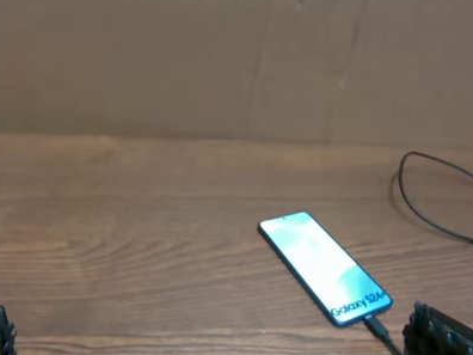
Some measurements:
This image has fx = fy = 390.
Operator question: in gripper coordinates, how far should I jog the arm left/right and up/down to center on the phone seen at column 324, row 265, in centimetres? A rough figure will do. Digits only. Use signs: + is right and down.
(14, 19)
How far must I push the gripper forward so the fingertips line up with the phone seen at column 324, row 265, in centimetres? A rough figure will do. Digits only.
28
